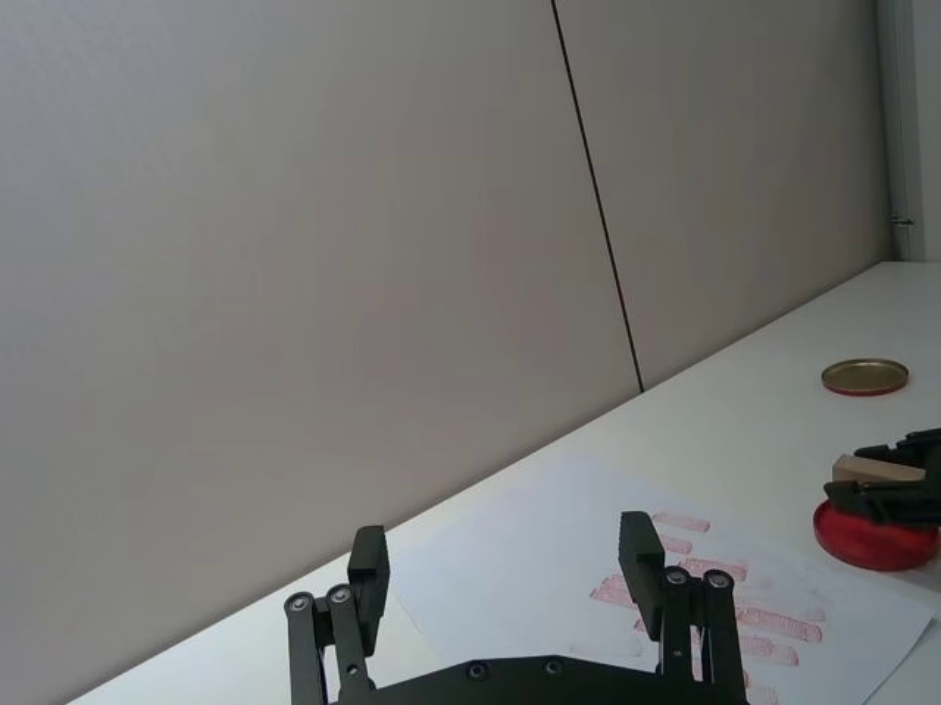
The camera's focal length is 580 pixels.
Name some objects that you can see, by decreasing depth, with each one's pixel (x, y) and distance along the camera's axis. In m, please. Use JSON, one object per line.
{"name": "gold jar lid", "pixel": [853, 376], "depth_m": 0.520}
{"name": "white paper sheet", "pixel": [534, 572], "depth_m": 0.391}
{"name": "red ink pad", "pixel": [852, 539], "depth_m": 0.336}

